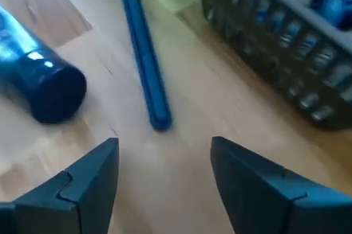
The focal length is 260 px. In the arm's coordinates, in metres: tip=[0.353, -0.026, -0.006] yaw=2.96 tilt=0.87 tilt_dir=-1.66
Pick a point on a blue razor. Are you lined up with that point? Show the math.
Blue razor: pixel (141, 46)
Going straight down, the gripper lands at: (170, 150)
Offset right in the picture ≈ -0.012 m
Offset up in the picture ≈ 0.051 m
Picture right, in the arm's axes = (cos(yaw), sin(yaw)) = (cos(2.96), sin(2.96)) = (-0.984, 0.181)
Picture up, in the arm's axes = (-sin(yaw), cos(yaw)) = (-0.181, -0.984)
Move = offset right * picture right + offset up * picture up = -0.012 * (-0.984, 0.181) + 0.051 * (-0.181, -0.984) = (0.003, -0.052) m
Target = tip + move = (0.353, -0.026) + (0.003, -0.052) = (0.356, -0.078) m
Distance to move = sqrt(0.003^2 + (-0.052)^2) = 0.052 m
Lined up (within 0.02 m)? 0.052 >= 0.02, so no
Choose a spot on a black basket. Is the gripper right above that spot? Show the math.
Black basket: pixel (299, 38)
Going straight down, the gripper lands at: (170, 150)
Offset right in the picture ≈ 0.045 m
Offset up in the picture ≈ 0.025 m
Picture right, in the arm's axes = (cos(yaw), sin(yaw)) = (cos(2.96), sin(2.96)) = (-0.984, 0.181)
Picture up, in the arm's axes = (-sin(yaw), cos(yaw)) = (-0.181, -0.984)
Move = offset right * picture right + offset up * picture up = 0.045 * (-0.984, 0.181) + 0.025 * (-0.181, -0.984) = (-0.049, -0.016) m
Target = tip + move = (0.353, -0.026) + (-0.049, -0.016) = (0.304, -0.042) m
Distance to move = sqrt((-0.049)^2 + (-0.016)^2) = 0.052 m
Lined up (within 0.02 m)? 0.052 >= 0.02, so no
